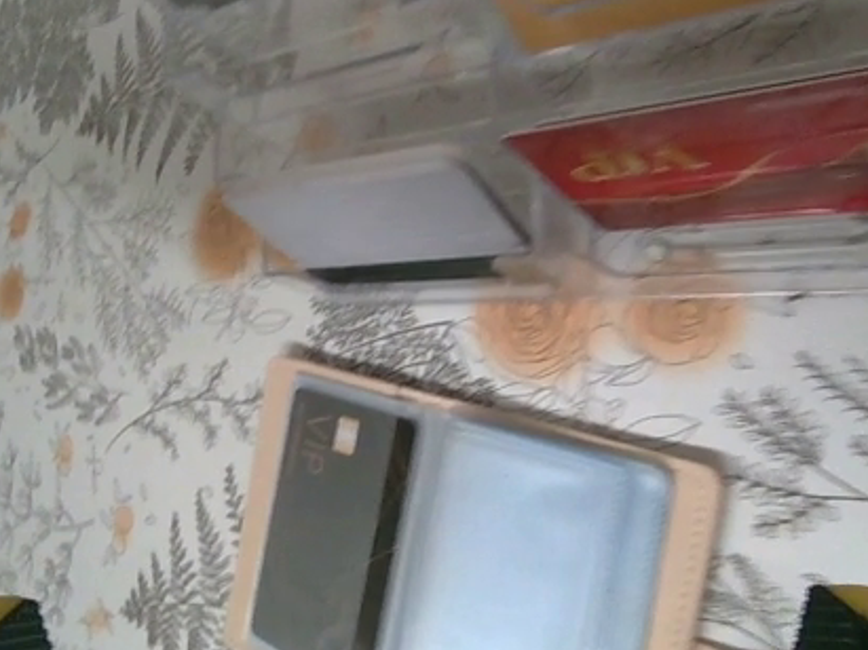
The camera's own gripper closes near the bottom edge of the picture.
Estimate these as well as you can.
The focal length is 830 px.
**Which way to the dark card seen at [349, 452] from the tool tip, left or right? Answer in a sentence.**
Relative to my fingers, the dark card seen at [349, 452] is on my left.

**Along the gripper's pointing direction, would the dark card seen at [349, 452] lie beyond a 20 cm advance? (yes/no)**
no

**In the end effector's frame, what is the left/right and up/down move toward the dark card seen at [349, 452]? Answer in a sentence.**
To center the dark card seen at [349, 452] on the tool axis, the gripper moves 2.0 cm left and 7.7 cm down.

